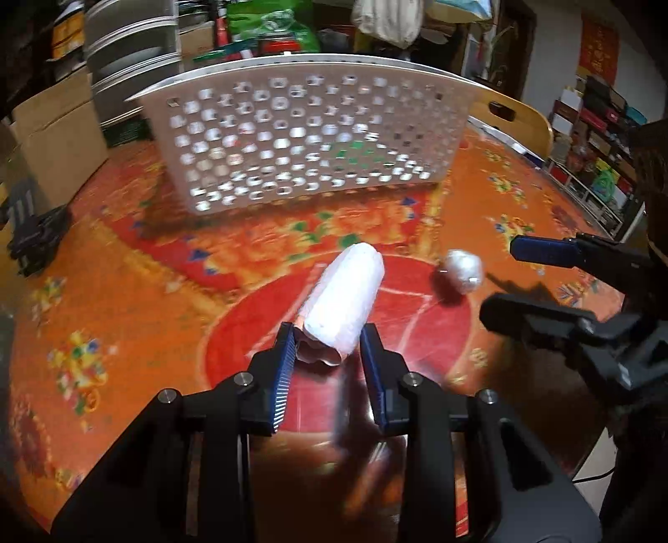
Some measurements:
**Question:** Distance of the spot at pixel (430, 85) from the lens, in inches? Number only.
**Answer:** 5.9

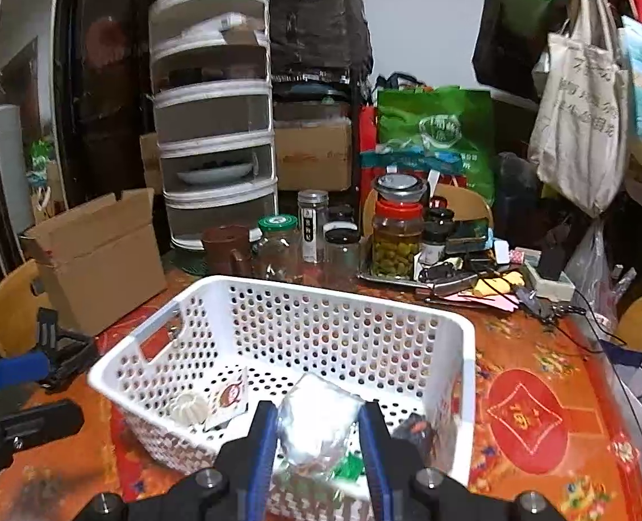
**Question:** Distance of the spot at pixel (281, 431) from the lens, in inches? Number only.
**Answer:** 4.3

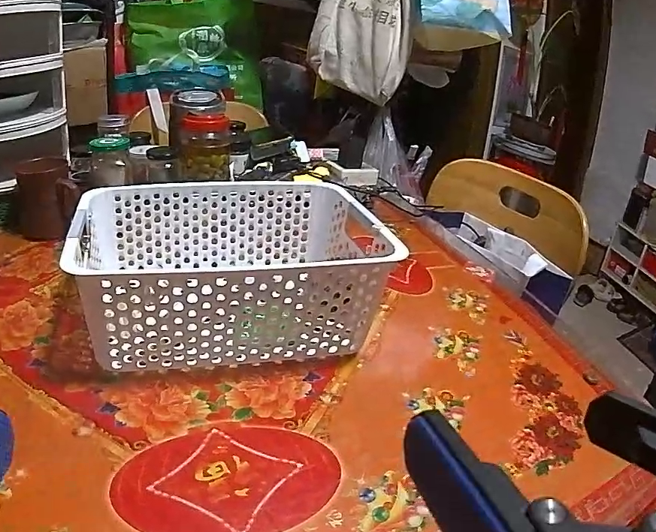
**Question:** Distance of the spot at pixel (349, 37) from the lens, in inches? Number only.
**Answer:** 39.8

